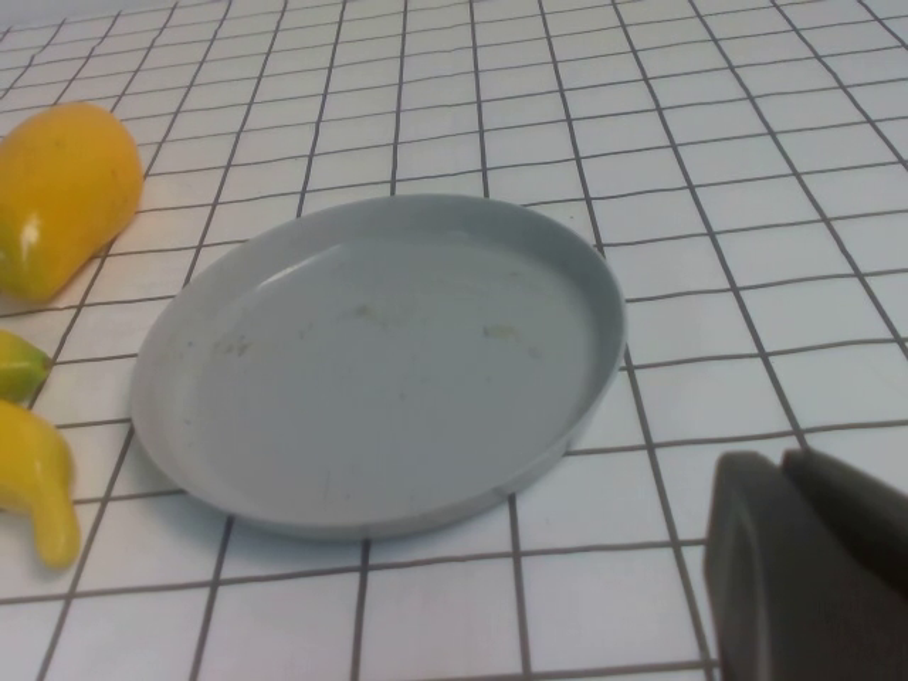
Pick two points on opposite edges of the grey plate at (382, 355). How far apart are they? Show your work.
True span ≈ 19.8 cm
Edges: (136, 429), (624, 307)
Span in the image = √((624 − 136)² + (429 − 307)²) = 503 px
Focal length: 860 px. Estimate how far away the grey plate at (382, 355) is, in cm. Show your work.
Distance = focal length × true span / span in the image = 860 × 19.8 / 503 = 33.9 cm
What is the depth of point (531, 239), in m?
0.41
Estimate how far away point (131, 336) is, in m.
0.41
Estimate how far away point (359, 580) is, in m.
0.29
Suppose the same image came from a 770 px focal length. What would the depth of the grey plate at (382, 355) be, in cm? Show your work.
Distance = focal length × true span / span in the image = 770 × 19.8 / 503 = 30.3 cm
